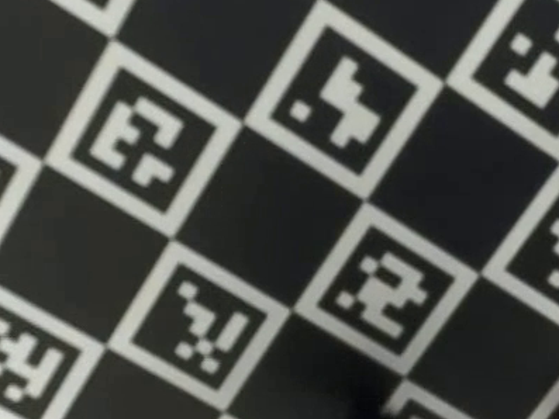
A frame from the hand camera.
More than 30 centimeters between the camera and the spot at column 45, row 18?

no

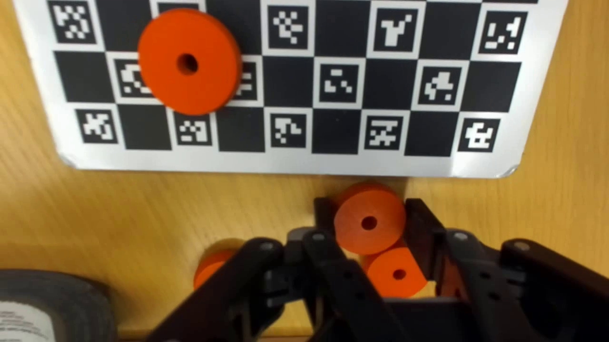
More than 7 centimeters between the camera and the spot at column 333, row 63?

yes

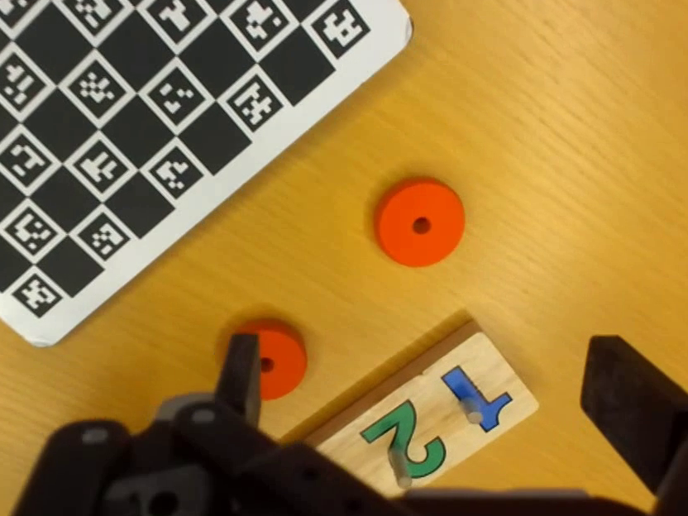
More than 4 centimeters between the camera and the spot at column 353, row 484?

yes

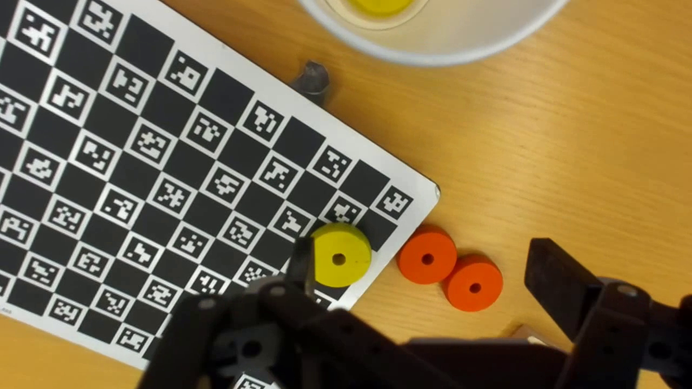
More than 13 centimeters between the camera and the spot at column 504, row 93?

yes

